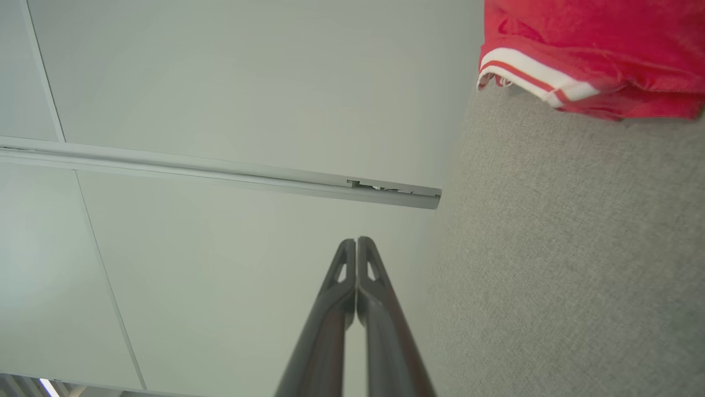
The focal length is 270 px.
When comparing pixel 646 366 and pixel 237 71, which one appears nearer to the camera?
pixel 646 366

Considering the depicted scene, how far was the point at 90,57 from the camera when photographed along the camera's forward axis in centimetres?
60.9

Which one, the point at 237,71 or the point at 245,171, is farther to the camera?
the point at 245,171

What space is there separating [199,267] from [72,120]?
1.661 feet

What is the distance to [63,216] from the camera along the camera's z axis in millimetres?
755

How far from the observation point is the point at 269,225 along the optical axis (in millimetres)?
790

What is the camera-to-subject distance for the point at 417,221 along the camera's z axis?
31.12 inches

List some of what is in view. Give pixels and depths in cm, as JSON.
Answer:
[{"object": "garment", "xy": [595, 49], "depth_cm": 12.1}]

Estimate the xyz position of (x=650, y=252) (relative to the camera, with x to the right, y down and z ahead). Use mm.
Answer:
(142, 16, 121)

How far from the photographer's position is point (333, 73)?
62.6 centimetres

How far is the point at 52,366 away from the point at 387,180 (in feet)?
5.075

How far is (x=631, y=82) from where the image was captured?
115 millimetres

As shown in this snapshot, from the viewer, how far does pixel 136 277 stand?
85.0 centimetres

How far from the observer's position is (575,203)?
0.540ft

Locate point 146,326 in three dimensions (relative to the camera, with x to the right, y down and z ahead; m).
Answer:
(-0.727, 0.383, 0.942)

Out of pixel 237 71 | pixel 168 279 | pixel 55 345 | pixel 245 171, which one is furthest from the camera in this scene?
pixel 55 345

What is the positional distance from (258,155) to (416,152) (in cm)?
41.3

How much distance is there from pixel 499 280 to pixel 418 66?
1.839 ft
